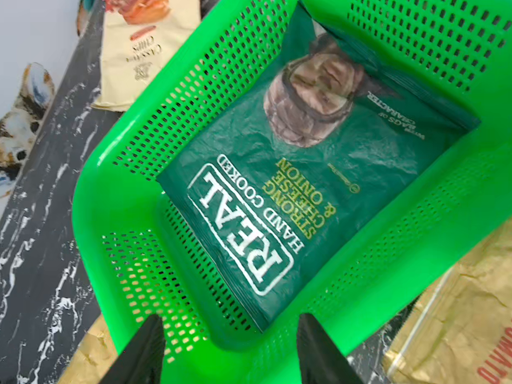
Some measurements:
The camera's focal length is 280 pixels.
tool tip to the dark green bag at <335, 130>, distance please
Tell me briefly. Around 22.1cm to the dark green bag at <335, 130>.
In gripper-forward terms, how far away is the green basket at <484, 30> from the tips? Tell me briefly. Approximately 16.0cm.
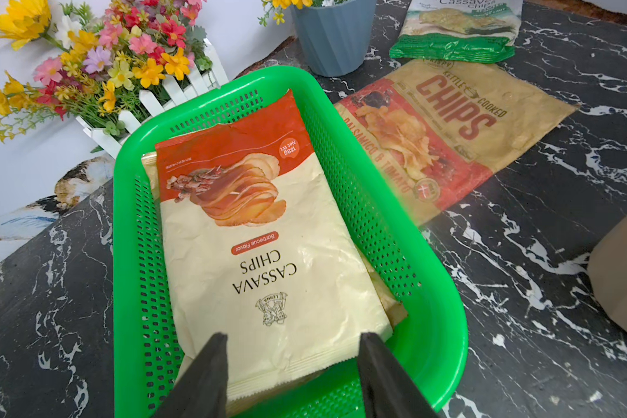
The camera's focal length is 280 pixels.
tool tip to the blue-grey pot at <333, 30>, distance please
Tell me briefly. Around 41.2cm to the blue-grey pot at <333, 30>.
In gripper-forward terms, how far away is the basket at <149, 360> from the tips? Tell me briefly. Approximately 8.4cm.
